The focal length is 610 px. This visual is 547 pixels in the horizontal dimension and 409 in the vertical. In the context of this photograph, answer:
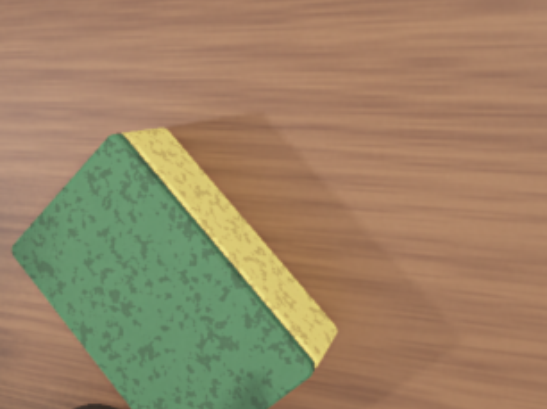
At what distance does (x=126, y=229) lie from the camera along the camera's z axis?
231 mm

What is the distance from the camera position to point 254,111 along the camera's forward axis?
0.820ft

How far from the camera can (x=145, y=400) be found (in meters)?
0.242

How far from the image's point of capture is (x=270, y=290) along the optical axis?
0.233m

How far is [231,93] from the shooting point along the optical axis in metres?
0.252

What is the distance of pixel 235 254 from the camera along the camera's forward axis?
0.231 meters

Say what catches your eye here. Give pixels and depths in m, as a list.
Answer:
- sponge (172, 293): 0.230 m

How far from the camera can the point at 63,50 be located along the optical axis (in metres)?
0.273

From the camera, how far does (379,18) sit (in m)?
0.228
